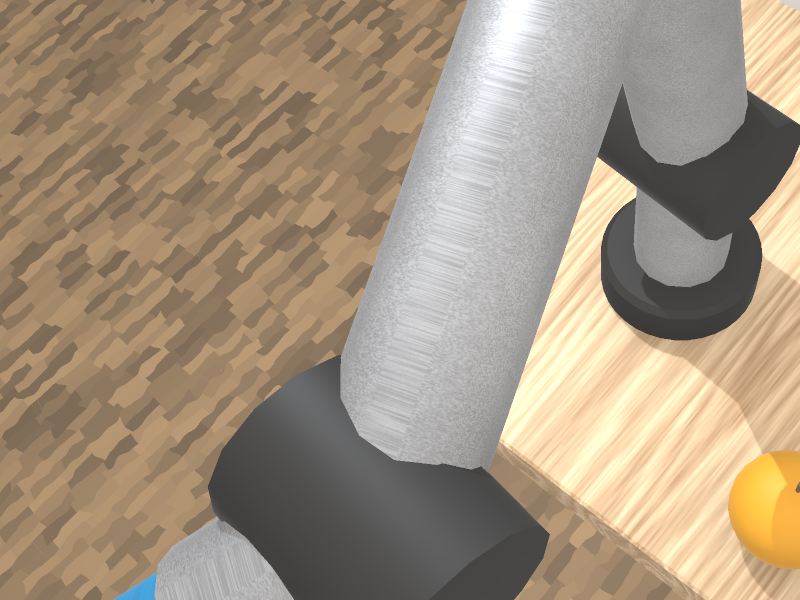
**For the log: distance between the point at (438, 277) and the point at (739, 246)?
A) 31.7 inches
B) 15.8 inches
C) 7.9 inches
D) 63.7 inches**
B

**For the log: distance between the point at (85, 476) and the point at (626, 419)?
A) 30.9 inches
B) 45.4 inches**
B

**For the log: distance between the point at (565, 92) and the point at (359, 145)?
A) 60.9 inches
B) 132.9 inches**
A

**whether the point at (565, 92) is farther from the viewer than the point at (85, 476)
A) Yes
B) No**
B

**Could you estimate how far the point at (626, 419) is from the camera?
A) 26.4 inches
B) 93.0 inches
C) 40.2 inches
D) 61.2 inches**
A

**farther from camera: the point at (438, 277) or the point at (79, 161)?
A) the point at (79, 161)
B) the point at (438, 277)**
A

